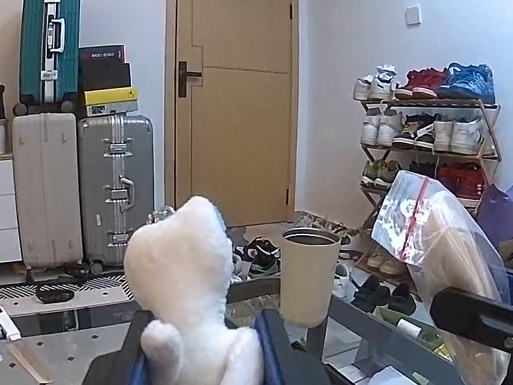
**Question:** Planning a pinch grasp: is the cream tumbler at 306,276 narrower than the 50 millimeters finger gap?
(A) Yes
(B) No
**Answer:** (B) No

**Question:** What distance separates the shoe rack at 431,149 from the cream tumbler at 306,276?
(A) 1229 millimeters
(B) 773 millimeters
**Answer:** (A) 1229 millimeters

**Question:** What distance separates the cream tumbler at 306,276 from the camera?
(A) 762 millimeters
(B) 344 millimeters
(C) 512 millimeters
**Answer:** (C) 512 millimeters

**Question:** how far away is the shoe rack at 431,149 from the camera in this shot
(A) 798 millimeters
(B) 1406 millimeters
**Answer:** (B) 1406 millimeters

